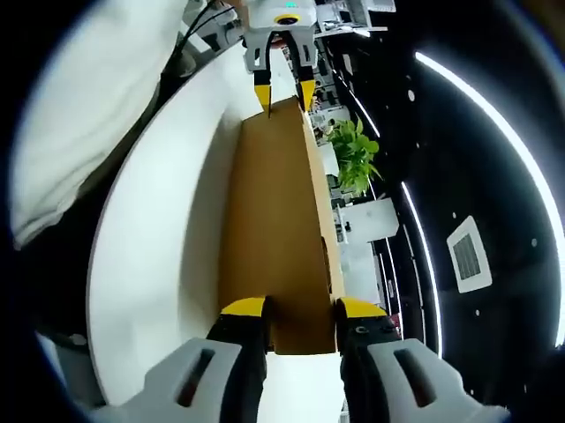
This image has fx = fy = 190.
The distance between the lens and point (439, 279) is 105.7 inches.
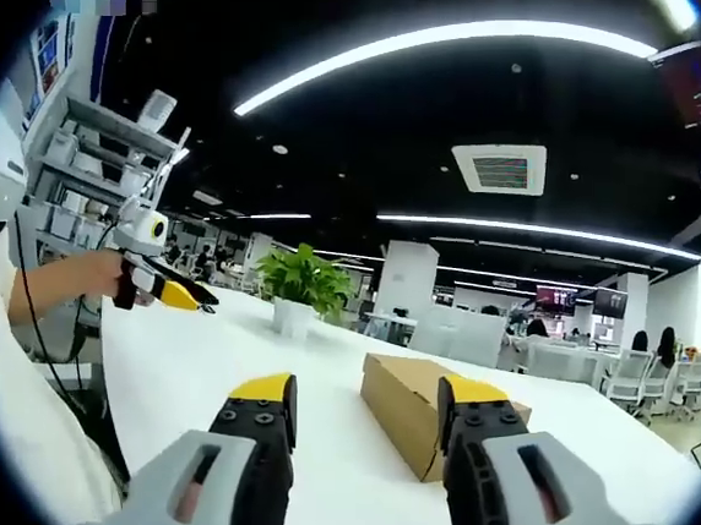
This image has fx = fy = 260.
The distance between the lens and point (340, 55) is 56.9 inches.
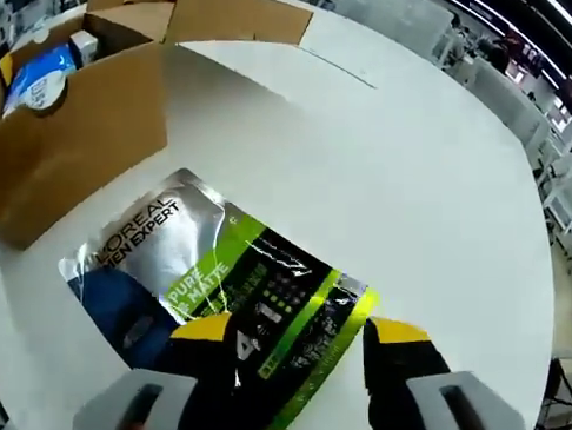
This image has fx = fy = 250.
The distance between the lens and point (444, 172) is 9.1 inches.
